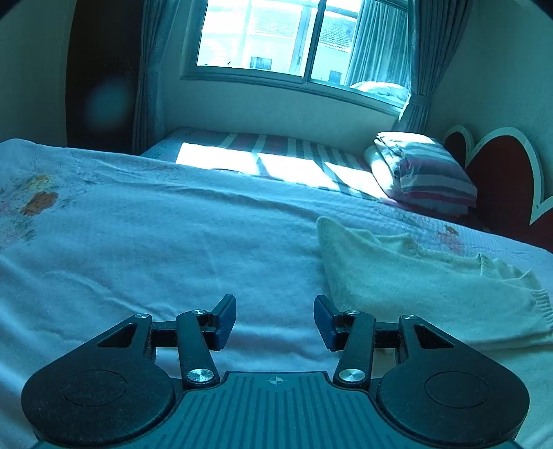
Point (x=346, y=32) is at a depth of 2.03 m.
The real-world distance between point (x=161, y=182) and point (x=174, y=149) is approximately 1.08 m.
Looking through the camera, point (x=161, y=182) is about 0.32 m away.
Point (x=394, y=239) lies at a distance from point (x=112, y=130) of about 2.10 m.
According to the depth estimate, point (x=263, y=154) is 1.39 m from the camera.
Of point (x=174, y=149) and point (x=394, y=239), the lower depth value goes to point (x=394, y=239).
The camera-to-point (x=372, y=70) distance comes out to 2.12 m.
